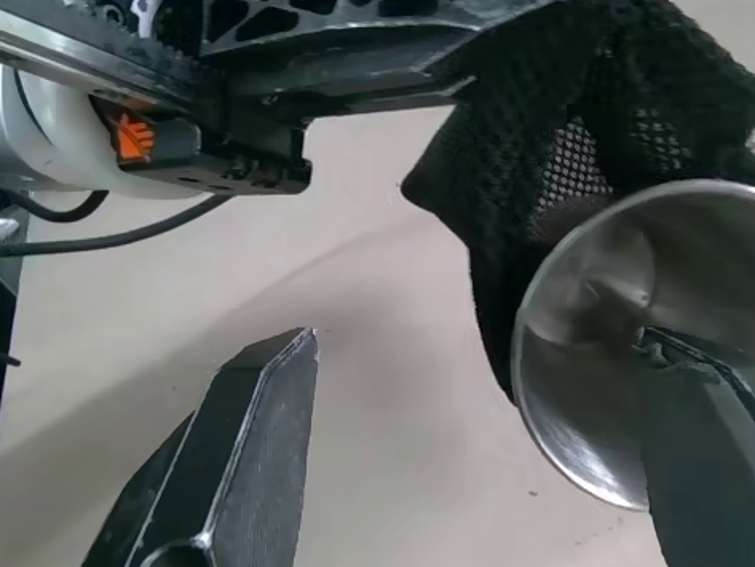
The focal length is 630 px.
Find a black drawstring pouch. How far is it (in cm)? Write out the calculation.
Position in the image: (604, 75)
Endpoints: (458, 236), (728, 54)
Size in pixels = √((728 − 458)² + (236 − 54)²) = 326 px
Physical size ≈ 5.4 cm
Depth = focal length × physical size ÷ size in pixels = 630 × 5.4 ÷ 326 = 10.4 cm
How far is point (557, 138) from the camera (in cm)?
11.0
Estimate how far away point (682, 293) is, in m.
0.137
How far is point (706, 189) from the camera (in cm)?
11.0
